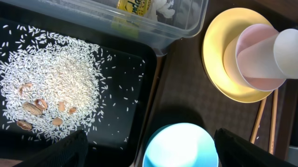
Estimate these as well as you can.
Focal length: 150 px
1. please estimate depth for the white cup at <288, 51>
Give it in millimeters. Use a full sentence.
The white cup at <288, 51> is at a depth of 227 millimeters.
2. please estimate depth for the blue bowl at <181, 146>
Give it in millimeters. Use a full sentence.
The blue bowl at <181, 146> is at a depth of 264 millimeters.
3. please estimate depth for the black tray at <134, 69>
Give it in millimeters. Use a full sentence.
The black tray at <134, 69> is at a depth of 260 millimeters.
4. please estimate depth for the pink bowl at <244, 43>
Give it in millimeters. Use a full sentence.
The pink bowl at <244, 43> is at a depth of 287 millimeters.
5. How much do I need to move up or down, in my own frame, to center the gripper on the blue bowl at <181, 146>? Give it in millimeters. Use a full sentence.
In the eye-in-hand camera, the up/down gap between the gripper's aim and the blue bowl at <181, 146> is 143 millimeters down.
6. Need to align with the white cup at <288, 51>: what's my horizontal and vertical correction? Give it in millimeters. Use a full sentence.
The alignment correction needed for the white cup at <288, 51> in the gripper frame is 210 millimeters right and 17 millimeters up.
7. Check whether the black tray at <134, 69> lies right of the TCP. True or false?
False
